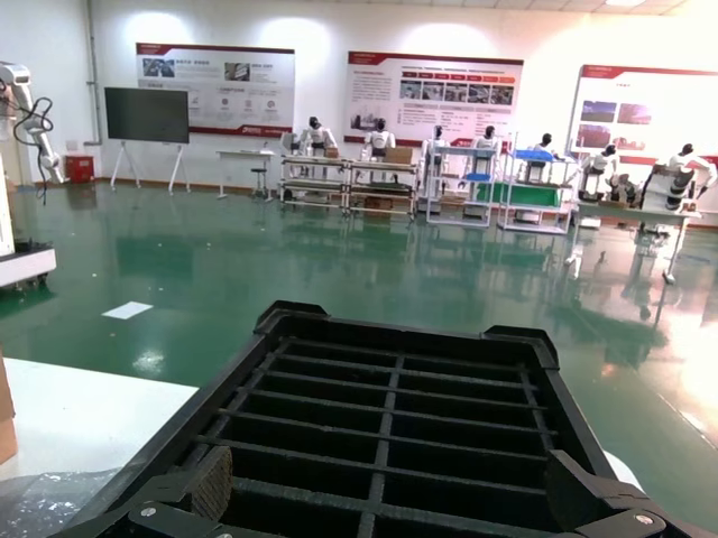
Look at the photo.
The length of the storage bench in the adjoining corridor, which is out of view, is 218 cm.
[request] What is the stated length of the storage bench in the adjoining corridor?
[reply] The stated length of the storage bench is 218 cm.
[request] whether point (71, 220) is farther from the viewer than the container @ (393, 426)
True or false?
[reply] true
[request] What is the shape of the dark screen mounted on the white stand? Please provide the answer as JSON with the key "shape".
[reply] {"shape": "rectangular"}
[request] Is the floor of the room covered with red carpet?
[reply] No, the floor is a glossy green surface.
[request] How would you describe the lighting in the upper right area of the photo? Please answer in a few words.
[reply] Very bright and overexposed.
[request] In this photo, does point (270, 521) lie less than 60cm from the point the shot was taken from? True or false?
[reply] true
